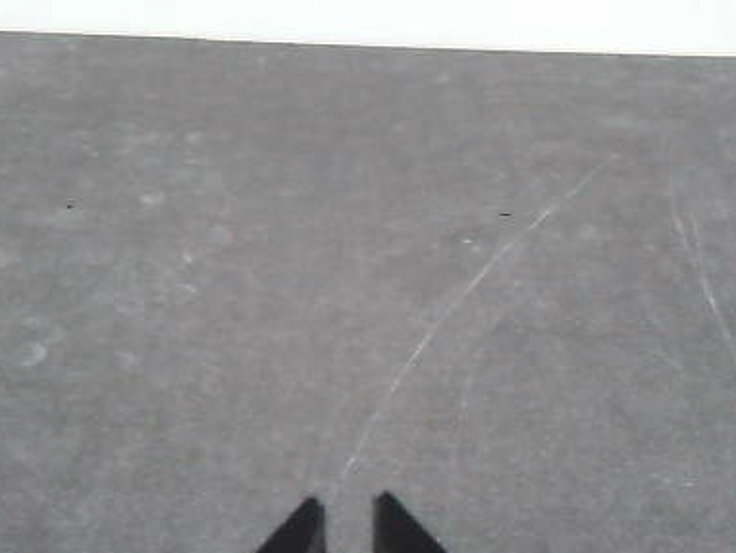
what's the real distance the surface at (388, 465) to the surface at (650, 8)
Answer in cm. Digits only. 50.5
depth check: the surface at (133, 20) beyond the surface at (388, 465)? Write 1 for yes and 0 for no. 1
From this vantage point, how far off is the surface at (709, 345) in cm? Digits only. 37.4
From where this photo was taken, how far away is the surface at (228, 274) in cm? Digits only. 40.0
Estimate the distance from the camera to the surface at (241, 122). Answer in cm. Digits only. 55.7
How far back from the lens is the surface at (650, 8) in cm? Digits only. 67.5
Say the depth of the surface at (253, 257). Answer in cm. Digits only. 41.4
Estimate the real-world distance between the surface at (709, 345) and the surface at (228, 274). Answer in cm. Digits only. 21.4
